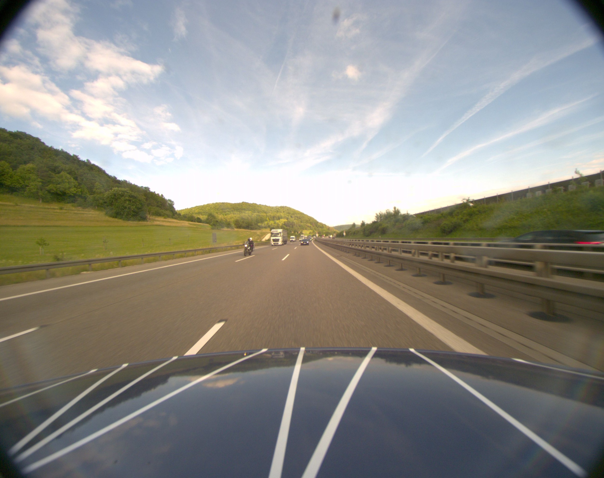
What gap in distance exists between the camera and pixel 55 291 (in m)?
7.81

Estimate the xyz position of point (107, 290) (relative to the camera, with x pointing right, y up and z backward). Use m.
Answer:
(-7.19, -1.79, -7.79)

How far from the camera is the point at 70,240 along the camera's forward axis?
50598 millimetres

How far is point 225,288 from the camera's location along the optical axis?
296 inches

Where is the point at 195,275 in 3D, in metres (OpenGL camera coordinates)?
(-5.31, -1.68, -10.45)

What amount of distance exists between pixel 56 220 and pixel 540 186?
418ft

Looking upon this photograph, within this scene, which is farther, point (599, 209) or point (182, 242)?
point (182, 242)

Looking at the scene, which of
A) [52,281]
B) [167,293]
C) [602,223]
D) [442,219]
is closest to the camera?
[167,293]

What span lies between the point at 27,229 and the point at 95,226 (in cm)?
2089

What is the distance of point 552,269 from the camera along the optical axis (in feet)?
10.4

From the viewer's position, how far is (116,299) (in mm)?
6456

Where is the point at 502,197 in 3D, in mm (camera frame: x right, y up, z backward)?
(35523, 7864, -37787)

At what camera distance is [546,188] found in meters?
30.9

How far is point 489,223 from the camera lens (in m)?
32.2

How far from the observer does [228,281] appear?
8828 mm

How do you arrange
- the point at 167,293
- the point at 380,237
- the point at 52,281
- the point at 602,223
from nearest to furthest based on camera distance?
the point at 167,293
the point at 52,281
the point at 602,223
the point at 380,237

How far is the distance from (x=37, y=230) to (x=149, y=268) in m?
75.5

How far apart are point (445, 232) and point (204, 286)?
4376 cm

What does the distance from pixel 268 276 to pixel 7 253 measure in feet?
162

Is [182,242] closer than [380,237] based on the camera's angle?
No

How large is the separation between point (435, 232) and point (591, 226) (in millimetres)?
24020

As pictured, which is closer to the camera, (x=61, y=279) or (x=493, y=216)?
(x=61, y=279)

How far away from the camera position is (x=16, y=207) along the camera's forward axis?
78993 mm
